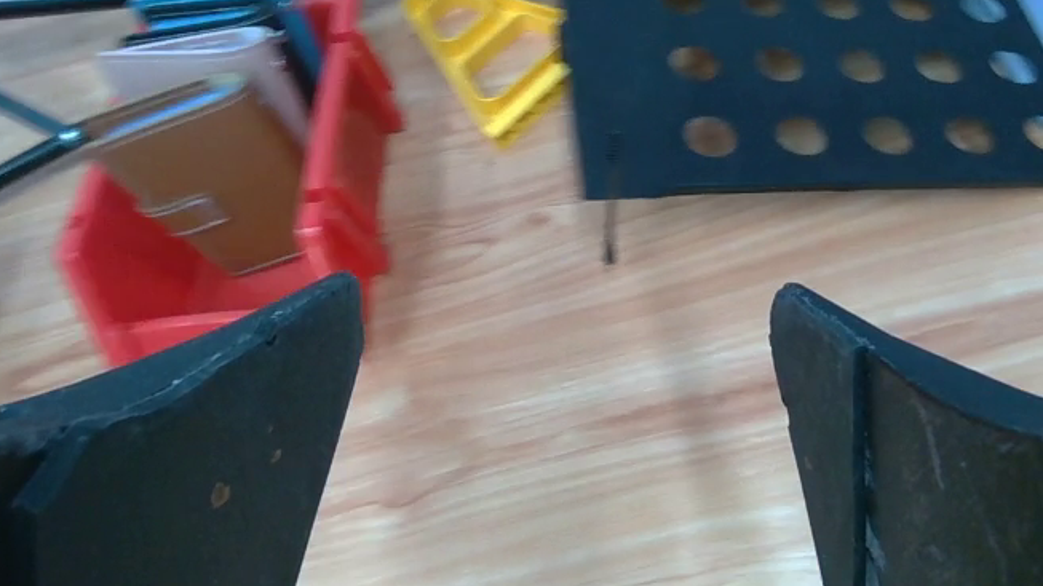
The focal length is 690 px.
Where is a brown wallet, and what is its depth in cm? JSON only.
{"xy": [197, 147], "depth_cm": 30.0}
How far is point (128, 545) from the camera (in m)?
0.075
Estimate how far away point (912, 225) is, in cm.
33.4
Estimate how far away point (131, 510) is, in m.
0.076
